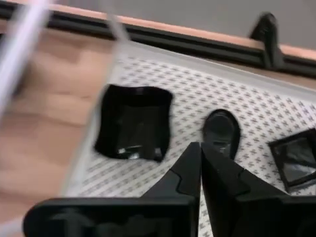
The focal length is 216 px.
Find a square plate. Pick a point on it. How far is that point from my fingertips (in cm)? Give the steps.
Where the fingertips would meet: at (205, 154), depth ~ 10.9 cm
Square plate: at (135, 123), depth ~ 27.8 cm
Forward = object depth - fingertip depth = 27.8 - 10.9 = 16.9 cm
Right of the fingertips ~ -7.4 cm
Down from the fingertips ~ -1.1 cm
Total distance = sqrt(forward**2 + right**2 + down**2) = sqrt(16.9**2 + (-7.4)**2 + (-1.1)**2) = 18.5 cm
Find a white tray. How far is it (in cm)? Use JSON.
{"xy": [274, 118], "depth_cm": 28.3}
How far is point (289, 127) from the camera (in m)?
0.281
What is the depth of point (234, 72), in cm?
29.4
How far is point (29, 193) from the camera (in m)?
0.269
